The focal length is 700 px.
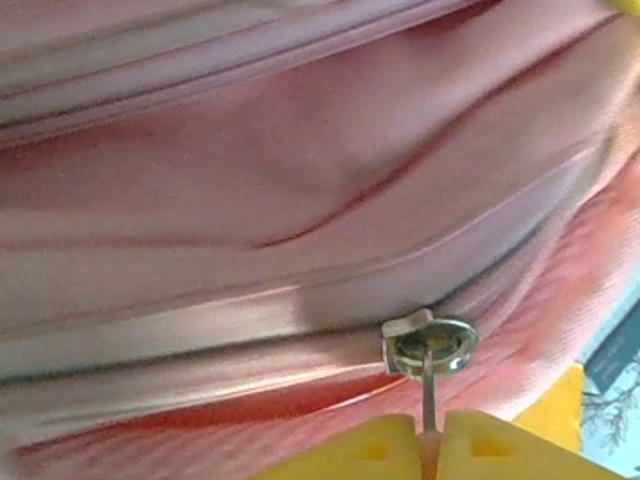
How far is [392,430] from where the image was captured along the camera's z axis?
86 mm

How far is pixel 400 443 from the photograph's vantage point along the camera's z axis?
0.083 meters

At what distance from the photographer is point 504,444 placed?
0.080 metres

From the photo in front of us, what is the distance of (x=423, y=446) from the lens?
0.267 feet

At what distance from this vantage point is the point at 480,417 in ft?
0.286

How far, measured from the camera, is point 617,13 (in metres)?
0.120

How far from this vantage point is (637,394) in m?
0.315

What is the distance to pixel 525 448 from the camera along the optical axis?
0.079 meters

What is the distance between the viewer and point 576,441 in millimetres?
279
